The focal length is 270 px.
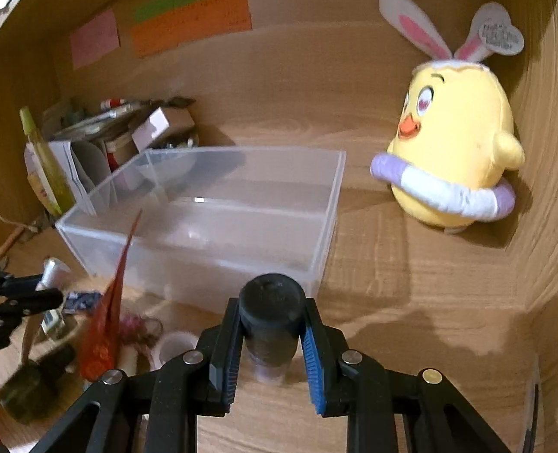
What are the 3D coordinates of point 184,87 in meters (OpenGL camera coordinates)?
(-0.147, 0.222, -0.363)

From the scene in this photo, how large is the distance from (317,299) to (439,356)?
0.359 feet

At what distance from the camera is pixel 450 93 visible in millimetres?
177

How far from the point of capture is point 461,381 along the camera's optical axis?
13.3cm

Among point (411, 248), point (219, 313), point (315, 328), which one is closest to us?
point (315, 328)

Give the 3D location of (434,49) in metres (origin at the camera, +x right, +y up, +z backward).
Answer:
(0.177, 0.201, -0.213)

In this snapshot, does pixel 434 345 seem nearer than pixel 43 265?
Yes

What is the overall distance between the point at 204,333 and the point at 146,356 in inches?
5.10

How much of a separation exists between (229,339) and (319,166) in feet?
0.708

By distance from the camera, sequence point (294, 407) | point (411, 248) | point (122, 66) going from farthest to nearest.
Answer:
point (122, 66) > point (411, 248) > point (294, 407)

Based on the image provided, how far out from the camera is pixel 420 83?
208mm

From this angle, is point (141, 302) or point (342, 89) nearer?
point (141, 302)

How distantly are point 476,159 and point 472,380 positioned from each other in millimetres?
174

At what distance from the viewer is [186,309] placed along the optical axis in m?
0.211

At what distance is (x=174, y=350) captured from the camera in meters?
0.162

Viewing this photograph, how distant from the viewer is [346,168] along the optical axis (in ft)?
1.265

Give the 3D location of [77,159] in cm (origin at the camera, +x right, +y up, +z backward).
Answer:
(-28.6, 10.1, -29.3)

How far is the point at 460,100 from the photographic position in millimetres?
171

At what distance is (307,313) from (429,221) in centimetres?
19.9

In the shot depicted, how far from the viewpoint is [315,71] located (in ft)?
1.019

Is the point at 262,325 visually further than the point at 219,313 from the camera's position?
No

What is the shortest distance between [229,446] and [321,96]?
0.388 m

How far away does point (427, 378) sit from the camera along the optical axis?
62 mm
